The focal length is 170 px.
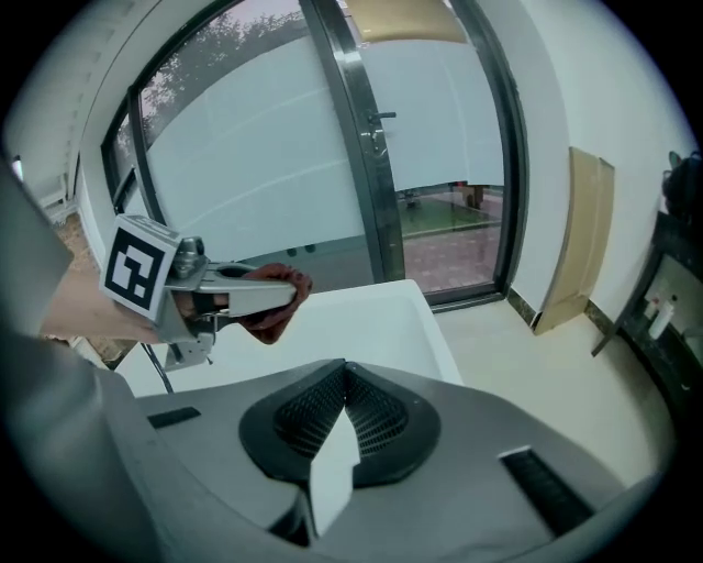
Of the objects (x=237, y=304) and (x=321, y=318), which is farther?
(x=321, y=318)

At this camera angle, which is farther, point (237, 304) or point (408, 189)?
point (408, 189)

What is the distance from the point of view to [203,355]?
0.136 meters

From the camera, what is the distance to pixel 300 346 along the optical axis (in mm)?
565

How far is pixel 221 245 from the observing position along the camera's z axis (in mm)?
980

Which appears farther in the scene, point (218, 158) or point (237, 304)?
point (218, 158)

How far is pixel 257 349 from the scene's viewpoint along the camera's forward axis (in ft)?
1.967

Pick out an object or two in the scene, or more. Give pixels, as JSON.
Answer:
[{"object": "tall glass door", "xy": [363, 166]}]

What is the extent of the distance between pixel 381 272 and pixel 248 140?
105.4cm

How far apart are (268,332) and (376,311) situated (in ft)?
1.117

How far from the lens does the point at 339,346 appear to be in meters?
0.548

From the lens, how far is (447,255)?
3.000 feet

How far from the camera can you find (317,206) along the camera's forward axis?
0.823m

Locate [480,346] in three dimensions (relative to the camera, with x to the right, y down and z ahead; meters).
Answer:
(0.732, 0.367, 0.757)

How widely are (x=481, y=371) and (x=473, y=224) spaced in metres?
0.788

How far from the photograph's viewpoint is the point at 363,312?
19.09 inches

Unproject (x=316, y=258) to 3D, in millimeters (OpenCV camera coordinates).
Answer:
(-212, -143, 1023)

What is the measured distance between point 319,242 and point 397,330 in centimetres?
66.7
